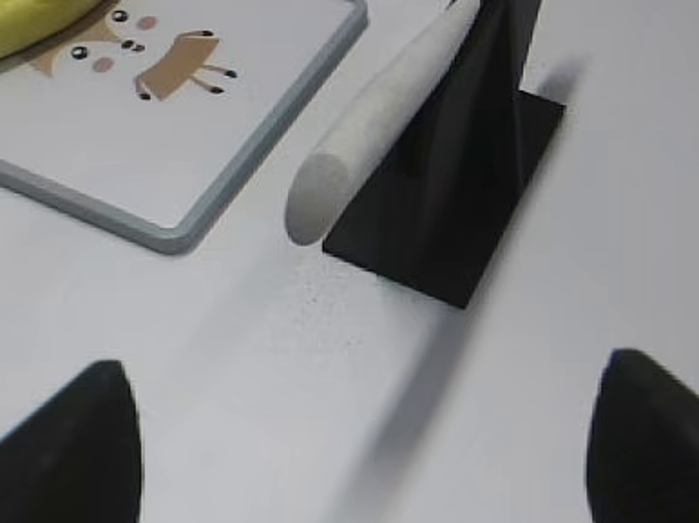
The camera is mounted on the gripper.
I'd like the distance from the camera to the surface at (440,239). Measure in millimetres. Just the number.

443

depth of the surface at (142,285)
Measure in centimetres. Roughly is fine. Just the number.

43

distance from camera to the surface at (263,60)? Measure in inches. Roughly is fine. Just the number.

20

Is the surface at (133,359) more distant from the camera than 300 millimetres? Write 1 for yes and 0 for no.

1

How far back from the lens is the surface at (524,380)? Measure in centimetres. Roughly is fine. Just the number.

40

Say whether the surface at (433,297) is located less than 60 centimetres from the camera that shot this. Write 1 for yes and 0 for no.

1

